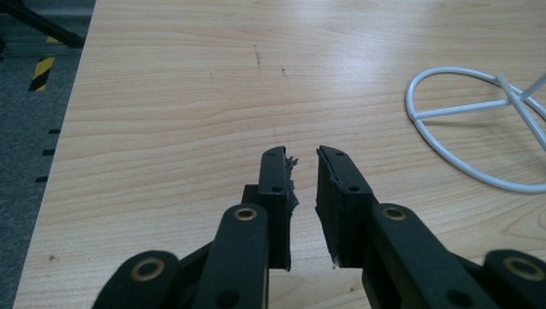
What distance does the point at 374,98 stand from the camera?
24.2cm

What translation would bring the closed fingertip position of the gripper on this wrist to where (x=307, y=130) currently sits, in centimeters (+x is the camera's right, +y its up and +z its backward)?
(1.6, 2.6, -10.0)

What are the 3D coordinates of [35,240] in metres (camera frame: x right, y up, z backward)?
(-0.129, -0.046, -0.150)

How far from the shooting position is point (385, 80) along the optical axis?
0.26 meters

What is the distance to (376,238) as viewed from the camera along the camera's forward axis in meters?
0.07

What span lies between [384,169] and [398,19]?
0.22m

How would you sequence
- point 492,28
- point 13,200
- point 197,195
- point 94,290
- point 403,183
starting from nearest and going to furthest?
point 94,290 → point 197,195 → point 403,183 → point 492,28 → point 13,200

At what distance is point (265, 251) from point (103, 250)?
0.431 ft

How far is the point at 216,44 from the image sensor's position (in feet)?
0.86

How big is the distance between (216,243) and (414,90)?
0.822 ft

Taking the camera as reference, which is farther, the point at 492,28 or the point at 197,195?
the point at 492,28

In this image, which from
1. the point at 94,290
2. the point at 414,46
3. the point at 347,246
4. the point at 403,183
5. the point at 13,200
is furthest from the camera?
the point at 13,200

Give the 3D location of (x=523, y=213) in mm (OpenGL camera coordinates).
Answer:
(172, -40, -191)

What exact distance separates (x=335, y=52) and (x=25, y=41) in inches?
55.18

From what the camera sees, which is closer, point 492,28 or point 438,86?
point 438,86

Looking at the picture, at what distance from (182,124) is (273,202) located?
0.485 feet

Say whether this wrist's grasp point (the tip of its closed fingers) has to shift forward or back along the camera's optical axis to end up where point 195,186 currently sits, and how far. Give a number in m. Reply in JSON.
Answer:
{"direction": "forward", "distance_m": 0.065}

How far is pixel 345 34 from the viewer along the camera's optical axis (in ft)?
0.97

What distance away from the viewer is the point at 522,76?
286mm

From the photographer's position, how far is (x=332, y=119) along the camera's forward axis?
223 millimetres

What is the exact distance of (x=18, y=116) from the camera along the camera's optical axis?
916mm

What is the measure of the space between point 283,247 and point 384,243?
0.03 meters

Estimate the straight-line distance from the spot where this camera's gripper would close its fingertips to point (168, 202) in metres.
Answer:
0.10

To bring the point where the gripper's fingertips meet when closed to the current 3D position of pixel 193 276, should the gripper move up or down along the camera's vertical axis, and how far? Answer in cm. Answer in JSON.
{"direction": "down", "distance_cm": 2.1}

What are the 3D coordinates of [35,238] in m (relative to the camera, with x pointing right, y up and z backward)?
(-0.129, -0.046, -0.151)

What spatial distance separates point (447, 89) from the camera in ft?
0.85

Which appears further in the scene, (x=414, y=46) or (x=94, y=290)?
(x=414, y=46)
